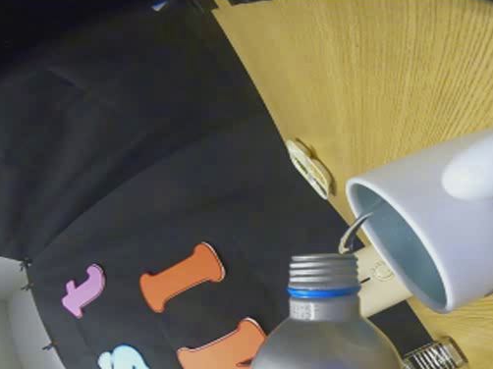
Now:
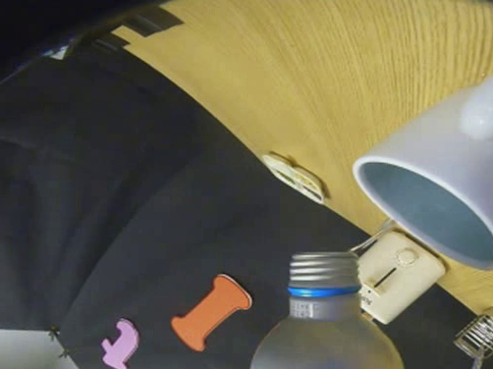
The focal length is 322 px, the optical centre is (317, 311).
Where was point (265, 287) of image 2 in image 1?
[243, 264]
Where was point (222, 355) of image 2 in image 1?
[177, 321]
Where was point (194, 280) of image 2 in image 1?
[177, 242]
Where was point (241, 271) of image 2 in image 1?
[224, 244]
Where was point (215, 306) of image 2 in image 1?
[187, 272]
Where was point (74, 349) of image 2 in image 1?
[37, 285]
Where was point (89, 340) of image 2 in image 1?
[55, 278]
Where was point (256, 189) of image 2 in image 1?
[270, 170]
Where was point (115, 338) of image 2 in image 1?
[81, 281]
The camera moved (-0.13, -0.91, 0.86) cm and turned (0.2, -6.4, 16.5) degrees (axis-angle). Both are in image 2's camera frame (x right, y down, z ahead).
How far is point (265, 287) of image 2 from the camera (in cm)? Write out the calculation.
Same point in image 1: (243, 264)
Lens distortion: too large to triangulate
Depth ≈ 83.4 cm
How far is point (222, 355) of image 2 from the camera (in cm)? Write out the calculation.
Same point in image 1: (177, 321)
Lens distortion: too large to triangulate
Depth ≈ 89.7 cm
